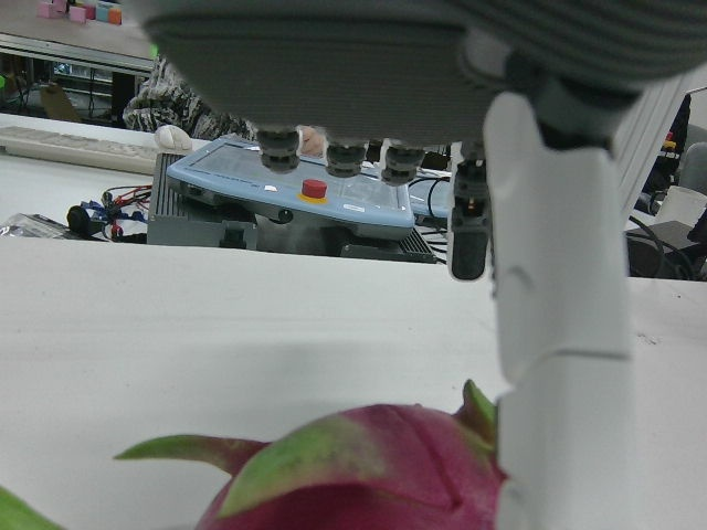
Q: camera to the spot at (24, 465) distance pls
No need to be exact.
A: 24cm.
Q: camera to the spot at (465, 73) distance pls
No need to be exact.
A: 8cm.
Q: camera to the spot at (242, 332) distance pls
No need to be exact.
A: 36cm.
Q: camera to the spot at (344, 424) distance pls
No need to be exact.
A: 15cm.
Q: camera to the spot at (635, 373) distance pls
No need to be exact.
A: 43cm.
